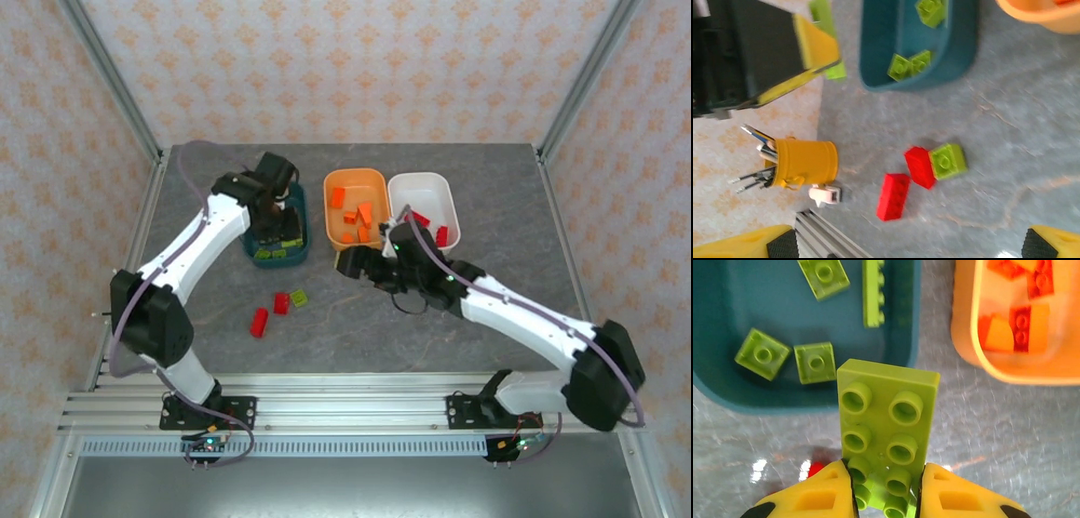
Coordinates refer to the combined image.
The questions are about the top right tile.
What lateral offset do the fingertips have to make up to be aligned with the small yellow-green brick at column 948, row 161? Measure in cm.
4.3 centimetres to the right, more or less.
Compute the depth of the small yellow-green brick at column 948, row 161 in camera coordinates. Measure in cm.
Looks like 28.9 centimetres.
